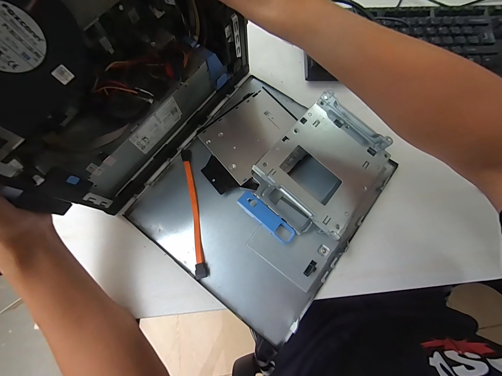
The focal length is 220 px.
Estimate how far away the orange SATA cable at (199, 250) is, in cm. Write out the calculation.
Edge pixels: (186, 149), (202, 278)
Real span ≈ 18.3 cm
Apparent span = √((202 - 186)² + (278 - 149)²) = 130 px
Distance = focal length × real span / apparent span = 220 × 18.3 / 130 = 31.0 cm
